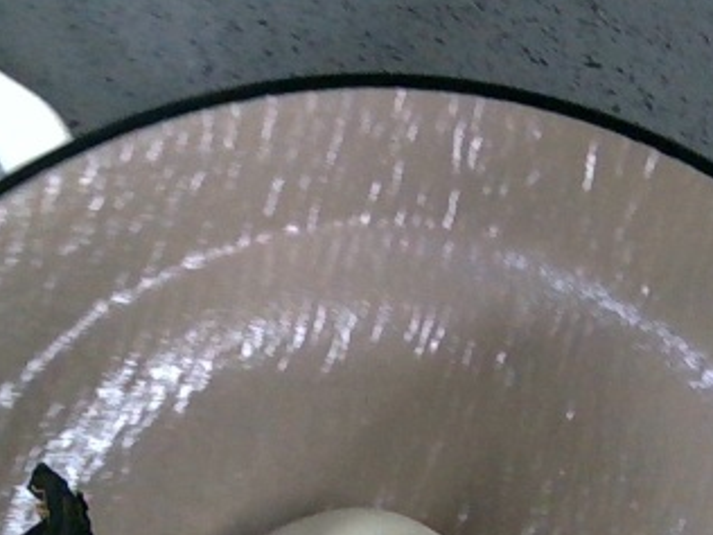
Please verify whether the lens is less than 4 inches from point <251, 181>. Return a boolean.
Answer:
False
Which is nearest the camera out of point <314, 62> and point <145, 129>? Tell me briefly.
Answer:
The nearer one is point <145, 129>.
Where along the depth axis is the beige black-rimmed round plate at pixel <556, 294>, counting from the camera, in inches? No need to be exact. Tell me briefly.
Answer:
About 7 inches from the camera.
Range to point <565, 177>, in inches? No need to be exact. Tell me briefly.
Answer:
The camera is 7 inches from point <565, 177>.
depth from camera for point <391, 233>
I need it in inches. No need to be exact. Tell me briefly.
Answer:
About 7 inches.
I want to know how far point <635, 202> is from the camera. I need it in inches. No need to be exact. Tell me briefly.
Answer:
I'd say 7 inches.
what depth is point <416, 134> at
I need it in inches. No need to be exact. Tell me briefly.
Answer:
7 inches.
